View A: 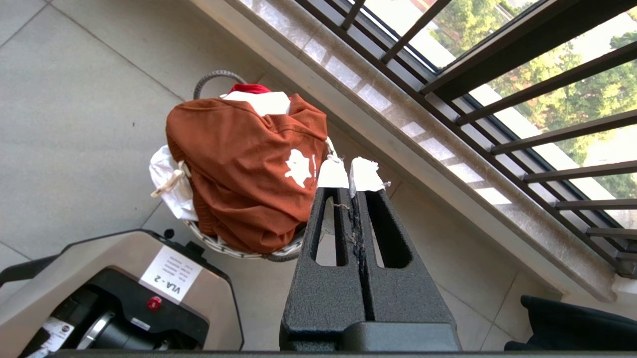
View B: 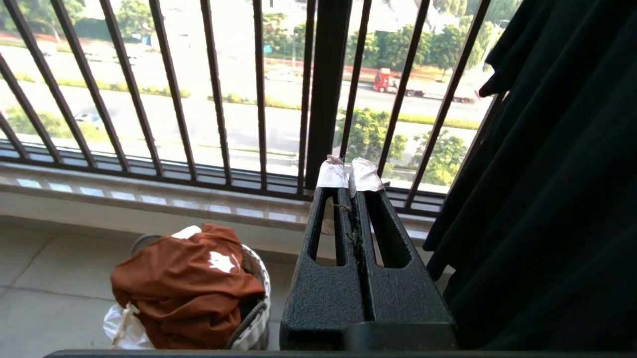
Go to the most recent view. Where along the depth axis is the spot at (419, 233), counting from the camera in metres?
1.09
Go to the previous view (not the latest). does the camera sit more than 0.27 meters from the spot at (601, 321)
Yes.
